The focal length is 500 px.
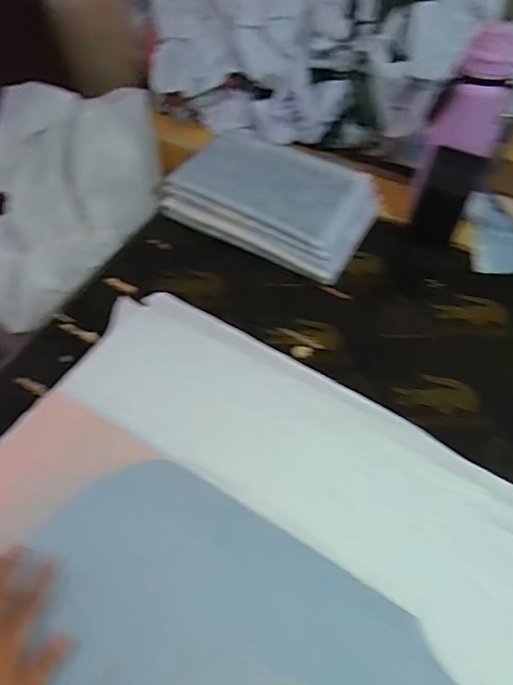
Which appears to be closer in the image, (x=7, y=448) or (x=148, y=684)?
(x=148, y=684)

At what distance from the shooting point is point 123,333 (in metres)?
0.691

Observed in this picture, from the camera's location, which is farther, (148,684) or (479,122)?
(479,122)

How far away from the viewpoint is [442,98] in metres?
0.689

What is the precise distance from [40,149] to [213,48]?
0.361 m

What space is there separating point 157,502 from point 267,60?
0.763 metres

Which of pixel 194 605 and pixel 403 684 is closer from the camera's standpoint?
pixel 403 684

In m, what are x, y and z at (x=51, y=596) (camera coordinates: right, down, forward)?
(-0.207, 0.256, 0.507)

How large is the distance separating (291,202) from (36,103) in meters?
0.449

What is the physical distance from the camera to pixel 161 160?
0.966 meters

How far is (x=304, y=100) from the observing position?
879 mm

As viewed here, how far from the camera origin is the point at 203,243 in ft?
2.687

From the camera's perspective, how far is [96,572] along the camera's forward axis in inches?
20.90

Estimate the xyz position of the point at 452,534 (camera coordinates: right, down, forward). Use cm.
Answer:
(21.5, 21.1, 55.1)

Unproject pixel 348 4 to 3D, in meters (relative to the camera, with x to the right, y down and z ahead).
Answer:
(0.149, -0.549, 0.816)

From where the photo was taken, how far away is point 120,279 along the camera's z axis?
30.57 inches

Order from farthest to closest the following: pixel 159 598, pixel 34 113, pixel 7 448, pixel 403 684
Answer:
1. pixel 34 113
2. pixel 7 448
3. pixel 159 598
4. pixel 403 684

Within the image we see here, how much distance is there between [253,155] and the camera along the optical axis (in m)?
0.851

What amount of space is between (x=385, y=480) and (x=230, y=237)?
449mm

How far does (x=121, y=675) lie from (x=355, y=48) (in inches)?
35.62

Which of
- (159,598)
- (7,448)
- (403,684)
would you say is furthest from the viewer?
(7,448)

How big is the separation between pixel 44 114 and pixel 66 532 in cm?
66.7

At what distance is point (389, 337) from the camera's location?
72.0cm
